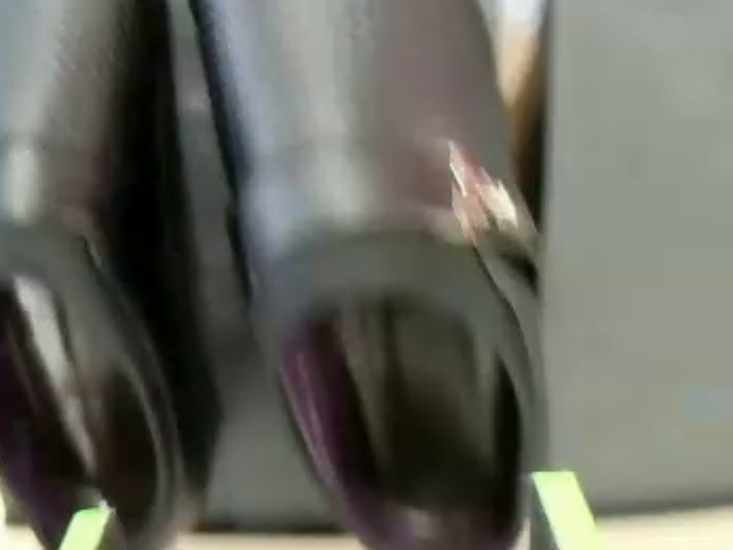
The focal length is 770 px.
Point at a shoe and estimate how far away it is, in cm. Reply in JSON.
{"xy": [385, 227], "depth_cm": 17.6}
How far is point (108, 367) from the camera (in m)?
0.196
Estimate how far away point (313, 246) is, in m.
0.178
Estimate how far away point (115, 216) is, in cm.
20.4
